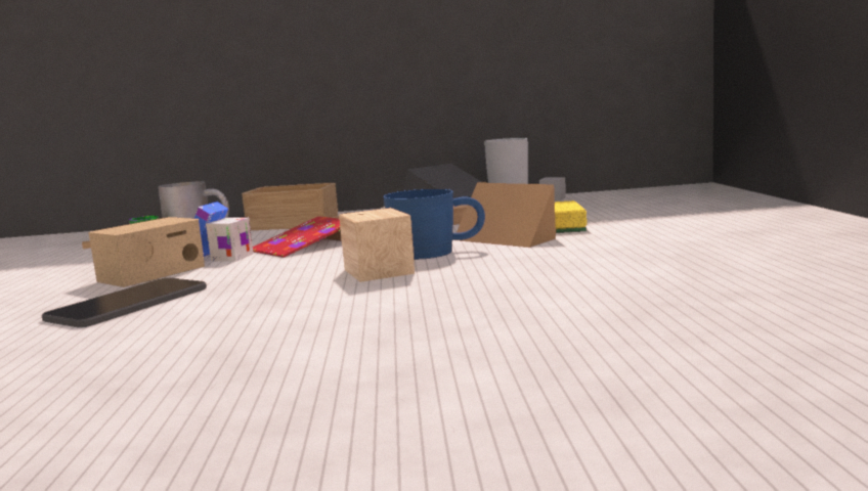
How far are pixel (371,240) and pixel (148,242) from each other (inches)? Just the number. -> 11.3
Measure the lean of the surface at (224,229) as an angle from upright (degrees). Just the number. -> 0
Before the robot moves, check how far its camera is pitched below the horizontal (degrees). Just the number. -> 11
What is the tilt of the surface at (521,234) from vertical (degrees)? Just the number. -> 40
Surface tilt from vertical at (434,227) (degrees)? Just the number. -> 5
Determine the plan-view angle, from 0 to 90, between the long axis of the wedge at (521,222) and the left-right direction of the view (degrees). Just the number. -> 42
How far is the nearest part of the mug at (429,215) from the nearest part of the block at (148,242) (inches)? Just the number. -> 9.4
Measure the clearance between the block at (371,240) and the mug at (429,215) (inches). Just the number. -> 0.4
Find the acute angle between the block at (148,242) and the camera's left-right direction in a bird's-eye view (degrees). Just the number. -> 52
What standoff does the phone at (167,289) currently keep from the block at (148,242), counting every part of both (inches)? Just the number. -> 1.4
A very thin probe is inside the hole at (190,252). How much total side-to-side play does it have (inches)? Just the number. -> 0.9
